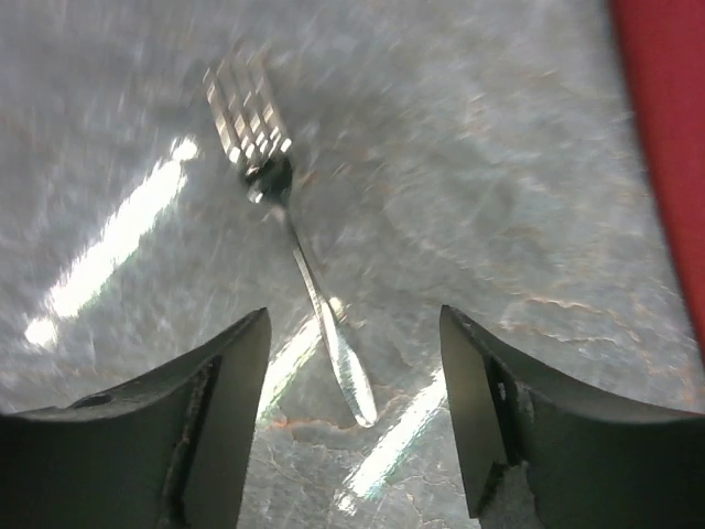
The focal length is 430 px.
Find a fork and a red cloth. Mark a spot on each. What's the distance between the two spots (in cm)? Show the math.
Fork: at (256, 140), depth ≈ 19.5 cm
Red cloth: at (659, 32), depth ≈ 24.1 cm
Offset in the image plane ≈ 22.9 cm
Depth offset = 24.1 − 19.5 = 4.6 cm
Straight-line distance = √(offset in the image plane² + depth offset²) = √(22.9² + 4.6²) = 23.4 cm
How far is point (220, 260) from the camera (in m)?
0.20
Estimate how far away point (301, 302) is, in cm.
21.7
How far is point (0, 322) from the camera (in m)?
0.18
